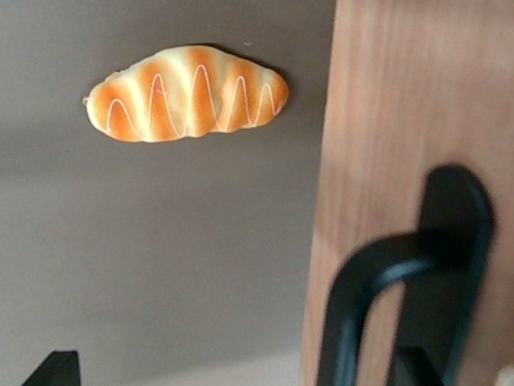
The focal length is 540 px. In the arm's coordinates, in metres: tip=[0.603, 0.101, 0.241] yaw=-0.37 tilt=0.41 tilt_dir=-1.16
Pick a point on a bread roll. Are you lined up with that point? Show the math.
Bread roll: pixel (189, 94)
Spot straight below the gripper: (158, 106)
Offset right in the picture ≈ 0.020 m
Offset up in the picture ≈ 0.006 m
Picture right, in the arm's axes = (cos(yaw), sin(yaw)) = (cos(-0.37), sin(-0.37)) = (0.932, -0.362)
Picture up, in the arm's axes = (-sin(yaw), cos(yaw)) = (0.362, 0.932)
Move = offset right × picture right + offset up × picture up = 0.020 × (0.932, -0.362) + 0.006 × (0.362, 0.932) = (0.021, -0.002) m
New position = tip + move = (0.603, 0.101) + (0.021, -0.002) = (0.624, 0.099) m
Distance to move = √(0.021² + (-0.002)²) = 0.021 m
Lined up (within 0.02 m)? 0.021 ≥ 0.02, so no
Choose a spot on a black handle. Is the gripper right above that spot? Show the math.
Black handle: pixel (341, 353)
Spot straight below the gripper: (158, 106)
Offset right in the picture ≈ 0.025 m
Offset up in the picture ≈ 0.004 m
Picture right, in the arm's axes = (cos(yaw), sin(yaw)) = (cos(-0.37), sin(-0.37)) = (0.932, -0.362)
Picture up, in the arm's axes = (-sin(yaw), cos(yaw)) = (0.362, 0.932)
Move = offset right × picture right + offset up × picture up = 0.025 × (0.932, -0.362) + 0.004 × (0.362, 0.932) = (0.025, -0.005) m
New position = tip + move = (0.603, 0.101) + (0.025, -0.005) = (0.628, 0.096) m
Distance to move = √(0.025² + (-0.005)²) = 0.025 m
Lined up (within 0.02 m)? 0.025 ≥ 0.02, so no
